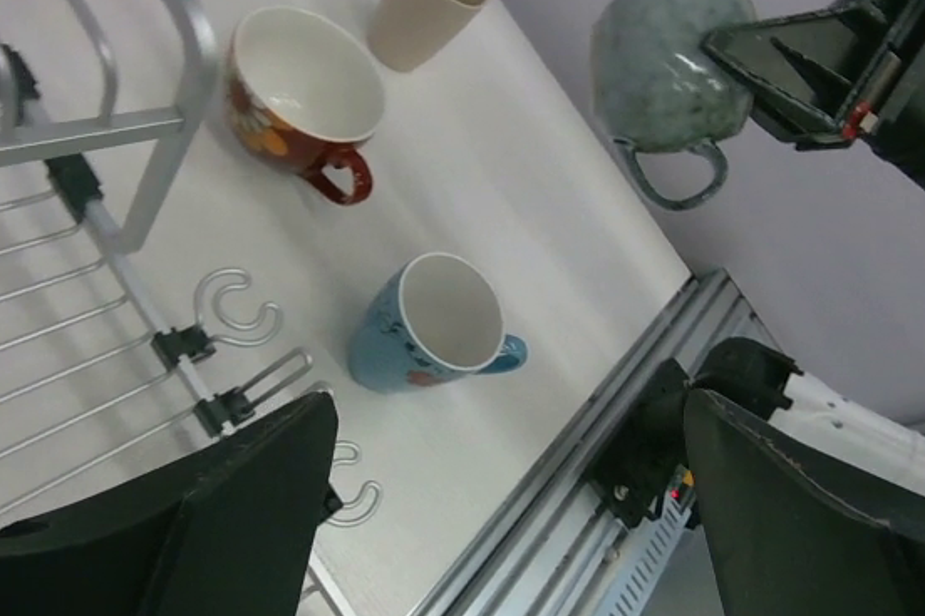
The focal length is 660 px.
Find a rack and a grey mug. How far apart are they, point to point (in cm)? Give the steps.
Rack: pixel (82, 390), depth ≈ 36.7 cm
Grey mug: pixel (664, 97), depth ≈ 35.7 cm
Offset across the image ≈ 36.4 cm
Depth offset = 36.7 - 35.7 = 1.0 cm
Total distance = √(offset across the image² + depth offset²) = √(36.4² + 1.0²) = 36.4 cm
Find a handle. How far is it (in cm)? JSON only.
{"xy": [339, 156], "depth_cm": 45.8}
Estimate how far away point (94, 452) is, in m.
0.36
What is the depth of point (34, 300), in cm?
36.8
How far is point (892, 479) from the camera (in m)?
0.49
